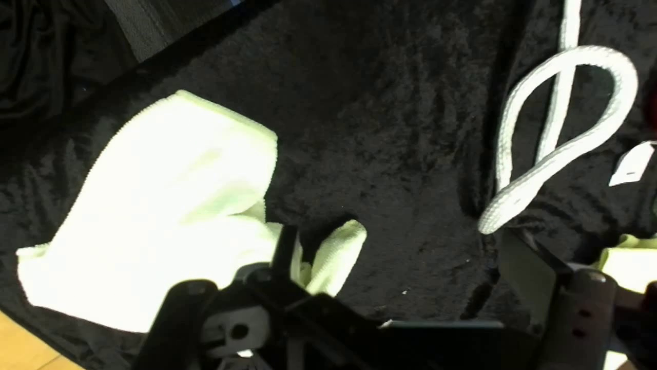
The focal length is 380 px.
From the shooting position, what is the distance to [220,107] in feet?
0.840

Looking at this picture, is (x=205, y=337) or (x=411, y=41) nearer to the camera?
(x=205, y=337)

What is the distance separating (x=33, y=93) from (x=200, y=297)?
1185 mm

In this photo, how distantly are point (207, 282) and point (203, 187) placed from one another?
161 millimetres

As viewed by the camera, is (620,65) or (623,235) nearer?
(620,65)

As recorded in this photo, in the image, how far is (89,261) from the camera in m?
0.281

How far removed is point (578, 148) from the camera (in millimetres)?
291

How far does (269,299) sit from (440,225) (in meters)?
0.295

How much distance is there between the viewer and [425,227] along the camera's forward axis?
369mm

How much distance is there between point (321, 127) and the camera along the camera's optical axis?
0.997 ft

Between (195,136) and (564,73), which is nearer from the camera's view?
(195,136)

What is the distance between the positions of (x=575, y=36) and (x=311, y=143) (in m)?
0.233

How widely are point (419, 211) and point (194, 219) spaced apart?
20.4 centimetres

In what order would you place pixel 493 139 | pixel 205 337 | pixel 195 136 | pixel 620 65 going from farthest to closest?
pixel 493 139 > pixel 620 65 > pixel 195 136 > pixel 205 337

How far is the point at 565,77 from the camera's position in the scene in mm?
320

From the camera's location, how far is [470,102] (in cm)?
32.3

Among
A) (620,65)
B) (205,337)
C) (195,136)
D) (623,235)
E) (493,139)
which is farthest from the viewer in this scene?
(623,235)

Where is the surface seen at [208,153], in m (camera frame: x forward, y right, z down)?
(0.257, -0.082, -0.023)

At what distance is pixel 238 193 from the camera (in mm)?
269

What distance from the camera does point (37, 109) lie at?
1.002m

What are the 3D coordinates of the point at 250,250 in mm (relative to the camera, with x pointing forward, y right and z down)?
(283, -59, 47)

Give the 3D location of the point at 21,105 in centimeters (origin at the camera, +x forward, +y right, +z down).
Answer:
(99.1, -81.0, -21.4)

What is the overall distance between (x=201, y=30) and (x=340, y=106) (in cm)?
11.4
